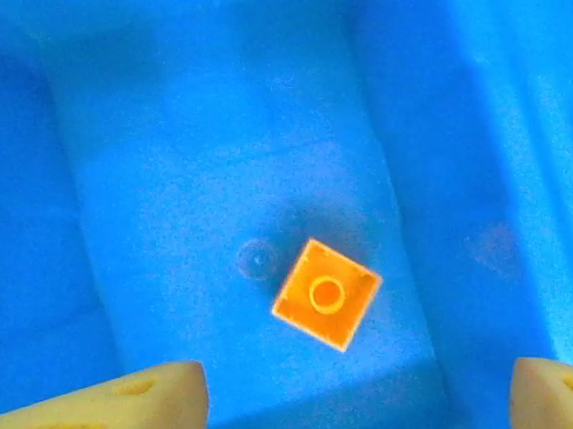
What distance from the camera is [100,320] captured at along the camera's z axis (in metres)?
0.221

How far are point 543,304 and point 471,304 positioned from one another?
0.155ft

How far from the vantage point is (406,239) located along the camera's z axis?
0.741 feet

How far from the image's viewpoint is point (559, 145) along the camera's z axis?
0.122 metres

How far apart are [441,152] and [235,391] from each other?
131mm

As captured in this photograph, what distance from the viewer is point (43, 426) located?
2.96 inches

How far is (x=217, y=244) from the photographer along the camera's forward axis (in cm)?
22.9

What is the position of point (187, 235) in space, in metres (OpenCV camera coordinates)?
(-0.040, 0.008, 0.229)

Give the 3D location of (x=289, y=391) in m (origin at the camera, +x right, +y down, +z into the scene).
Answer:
(0.002, 0.073, 0.228)

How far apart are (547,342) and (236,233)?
0.446ft

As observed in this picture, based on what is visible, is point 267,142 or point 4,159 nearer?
point 4,159

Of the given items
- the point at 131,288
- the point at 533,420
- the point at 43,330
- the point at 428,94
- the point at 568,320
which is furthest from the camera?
the point at 131,288

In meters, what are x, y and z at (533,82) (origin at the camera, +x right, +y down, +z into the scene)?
(0.059, -0.032, 0.123)

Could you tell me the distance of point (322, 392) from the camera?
22.8cm

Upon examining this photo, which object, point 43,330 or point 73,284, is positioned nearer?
point 43,330

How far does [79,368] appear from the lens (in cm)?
19.3

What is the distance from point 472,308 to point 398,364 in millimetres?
70

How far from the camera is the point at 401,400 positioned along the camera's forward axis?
0.228 meters

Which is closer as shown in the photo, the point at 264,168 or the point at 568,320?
the point at 568,320

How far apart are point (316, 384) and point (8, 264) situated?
0.408ft

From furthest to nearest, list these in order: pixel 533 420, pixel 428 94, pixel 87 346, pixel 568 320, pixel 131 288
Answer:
pixel 131 288 → pixel 87 346 → pixel 428 94 → pixel 568 320 → pixel 533 420

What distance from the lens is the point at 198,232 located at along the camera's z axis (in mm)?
229
